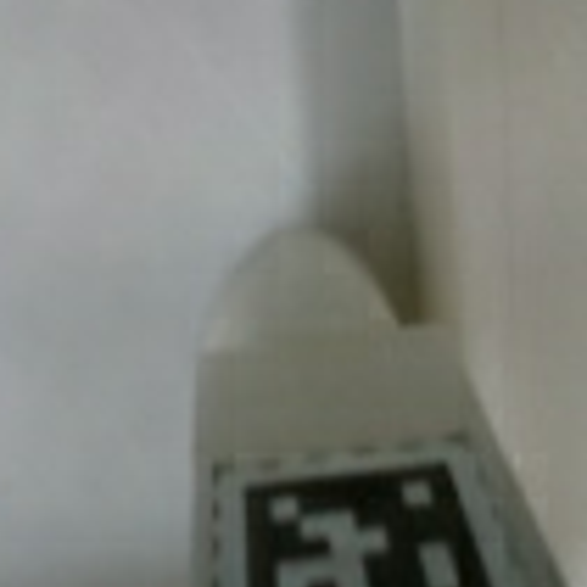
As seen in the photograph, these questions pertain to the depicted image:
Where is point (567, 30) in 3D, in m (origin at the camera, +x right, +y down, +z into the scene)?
(0.032, -0.017, 0.104)

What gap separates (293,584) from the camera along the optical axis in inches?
2.91

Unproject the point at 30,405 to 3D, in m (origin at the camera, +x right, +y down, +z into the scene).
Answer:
(-0.039, 0.009, 0.129)

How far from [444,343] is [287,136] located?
0.034 meters

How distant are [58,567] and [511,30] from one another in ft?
0.260

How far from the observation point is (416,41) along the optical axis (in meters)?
0.118

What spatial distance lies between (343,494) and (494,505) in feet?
0.046

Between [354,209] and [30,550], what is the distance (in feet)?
0.186

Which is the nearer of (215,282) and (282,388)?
(282,388)

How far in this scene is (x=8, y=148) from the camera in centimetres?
12.4

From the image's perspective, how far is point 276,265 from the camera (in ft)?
0.413

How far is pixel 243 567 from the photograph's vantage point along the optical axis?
3.00 inches

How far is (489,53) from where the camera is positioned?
0.338 feet

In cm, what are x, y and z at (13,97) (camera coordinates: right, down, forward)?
(-3.8, -1.5, 12.3)

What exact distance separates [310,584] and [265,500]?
0.011m

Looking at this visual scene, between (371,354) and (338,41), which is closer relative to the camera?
(371,354)

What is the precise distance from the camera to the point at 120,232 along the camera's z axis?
127 mm

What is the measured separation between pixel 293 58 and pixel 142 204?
0.96 inches

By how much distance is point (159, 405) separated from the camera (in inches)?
5.17

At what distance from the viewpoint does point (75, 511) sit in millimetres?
132

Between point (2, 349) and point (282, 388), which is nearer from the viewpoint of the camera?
point (282, 388)
